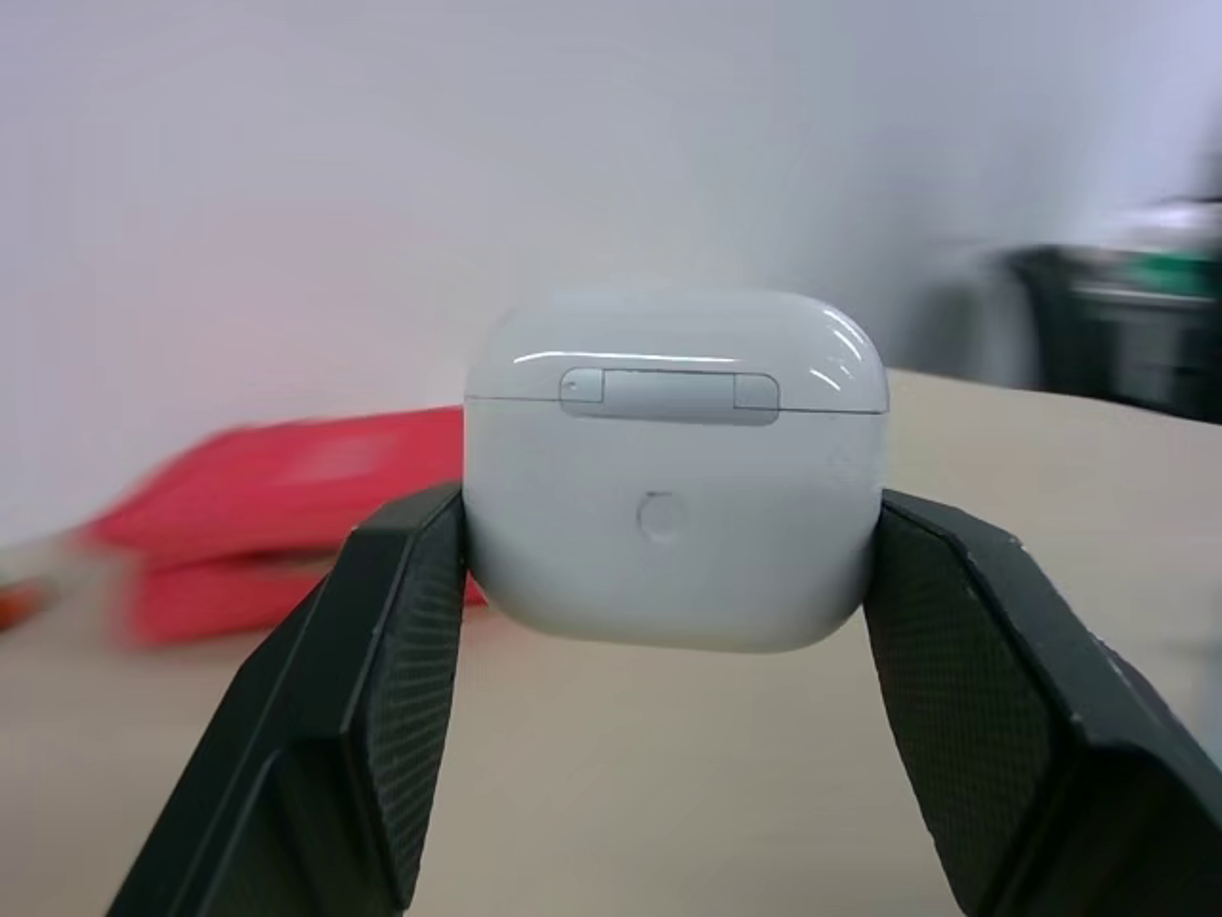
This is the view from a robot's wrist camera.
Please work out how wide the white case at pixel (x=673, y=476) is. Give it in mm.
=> It's about 51 millimetres across.
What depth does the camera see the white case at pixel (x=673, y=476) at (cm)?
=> Roughly 8.9 centimetres.
